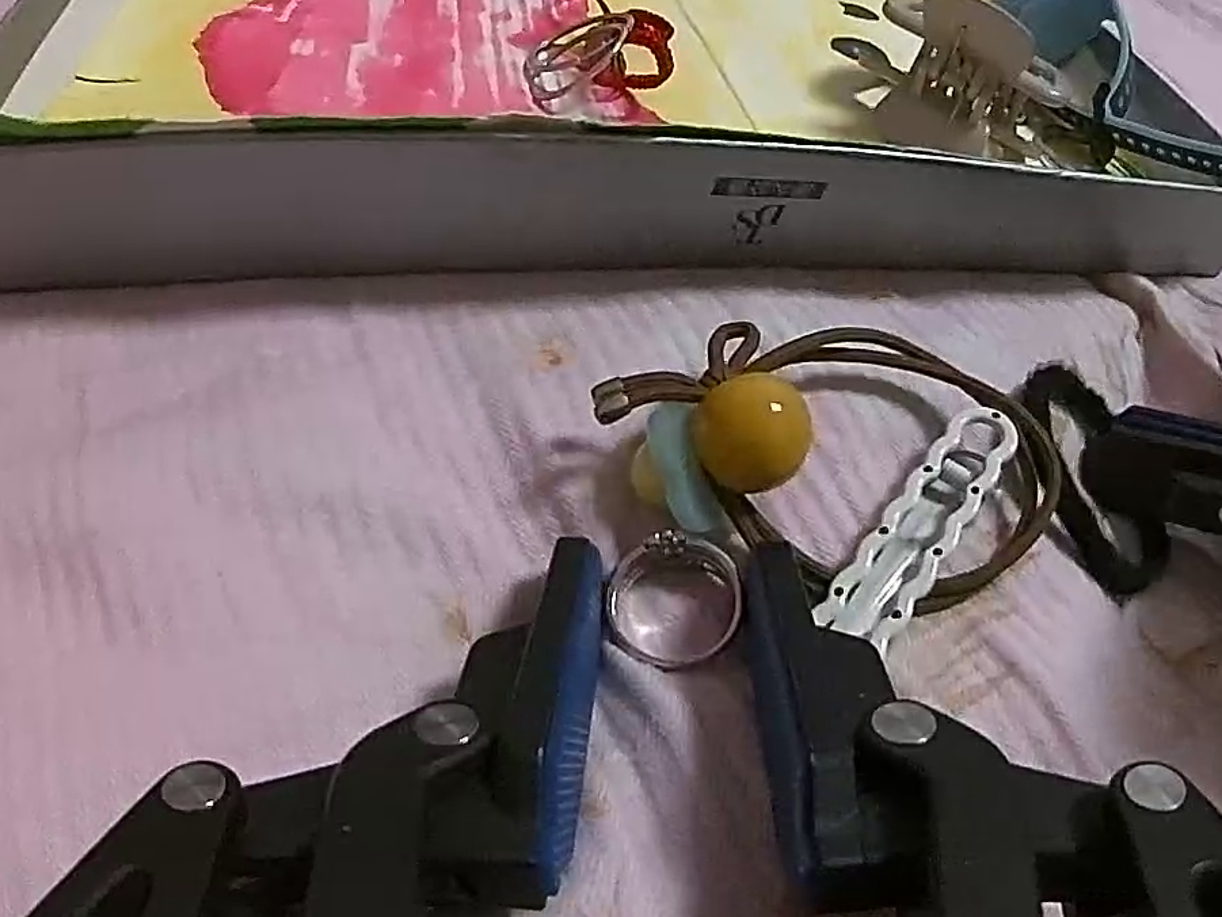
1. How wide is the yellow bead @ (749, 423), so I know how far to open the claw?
1.7 centimeters
